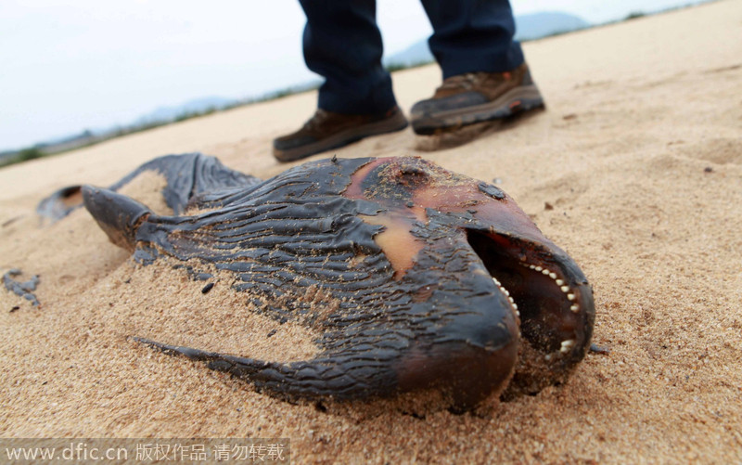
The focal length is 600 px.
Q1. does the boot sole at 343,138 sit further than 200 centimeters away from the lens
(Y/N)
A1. N

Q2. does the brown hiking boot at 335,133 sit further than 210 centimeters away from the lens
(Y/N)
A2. N

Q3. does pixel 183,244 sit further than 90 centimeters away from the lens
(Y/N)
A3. N

